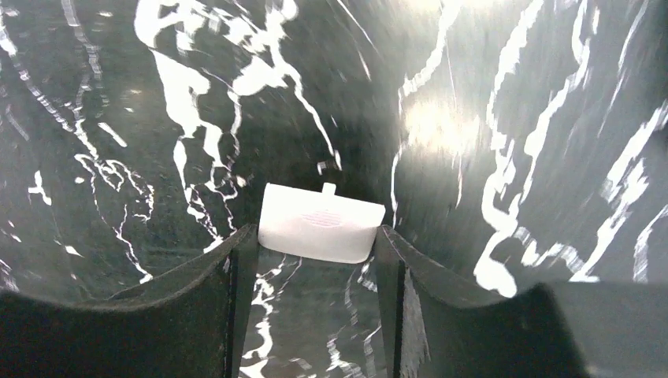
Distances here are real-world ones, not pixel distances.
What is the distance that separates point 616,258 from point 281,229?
0.535 feet

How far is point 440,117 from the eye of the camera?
0.439 feet

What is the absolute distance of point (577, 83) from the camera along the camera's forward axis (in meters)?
0.127

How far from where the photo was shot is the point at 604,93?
0.421 feet

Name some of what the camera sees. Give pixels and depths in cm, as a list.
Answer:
- small white battery cover [321, 224]: 13.9 cm

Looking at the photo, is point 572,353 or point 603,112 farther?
point 603,112

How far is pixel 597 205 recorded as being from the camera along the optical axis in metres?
0.152

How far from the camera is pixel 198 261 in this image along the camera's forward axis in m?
0.104

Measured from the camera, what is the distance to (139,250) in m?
0.167

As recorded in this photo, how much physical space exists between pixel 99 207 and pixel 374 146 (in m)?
0.128

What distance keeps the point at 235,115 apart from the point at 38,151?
0.088 m

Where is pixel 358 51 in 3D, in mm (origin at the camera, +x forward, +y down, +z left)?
(123, -51, -9)

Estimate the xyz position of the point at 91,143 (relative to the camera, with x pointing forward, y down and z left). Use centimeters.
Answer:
(14.1, -2.0, 10.1)

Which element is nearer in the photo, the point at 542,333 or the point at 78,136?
the point at 542,333

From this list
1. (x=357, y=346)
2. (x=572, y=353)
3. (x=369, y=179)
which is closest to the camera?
(x=572, y=353)

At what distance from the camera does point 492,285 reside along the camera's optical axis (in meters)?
0.175

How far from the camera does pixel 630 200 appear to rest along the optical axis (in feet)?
0.493

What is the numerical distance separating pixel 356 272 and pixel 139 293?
111mm
